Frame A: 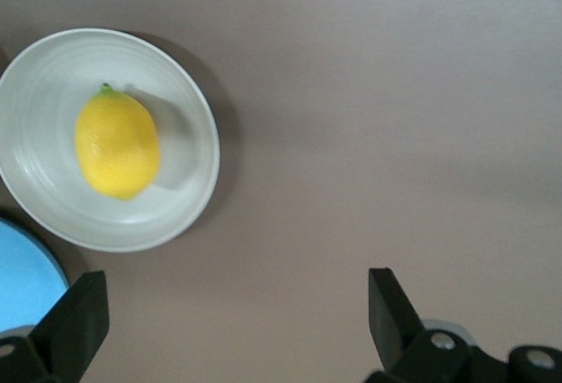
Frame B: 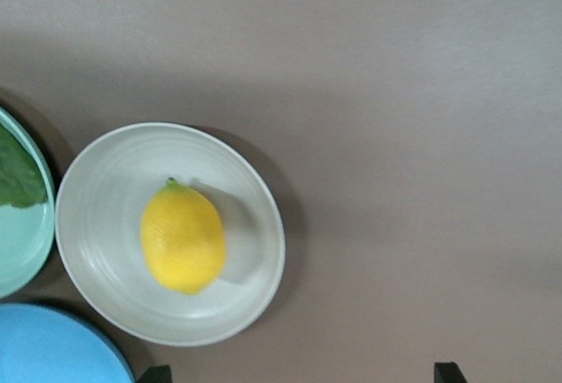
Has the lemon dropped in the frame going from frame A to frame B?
yes
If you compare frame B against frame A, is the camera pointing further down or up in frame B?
up
